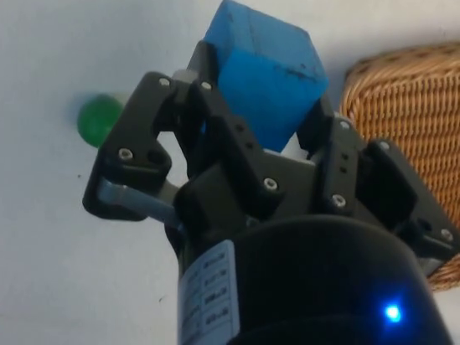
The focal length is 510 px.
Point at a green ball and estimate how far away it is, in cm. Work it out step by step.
Position in the image: (100, 114)
Edges: (83, 138), (110, 96)
Apparent size = √((110 - 83)² + (138 - 96)²) = 50 px
Physical size ≈ 4.3 cm
Depth = focal length · physical size / apparent size = 510 · 4.3 / 50 = 43.9 cm
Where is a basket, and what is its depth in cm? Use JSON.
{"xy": [401, 97], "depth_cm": 43.9}
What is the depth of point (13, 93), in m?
0.426
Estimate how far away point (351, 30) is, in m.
0.412
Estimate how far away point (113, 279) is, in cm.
59.8
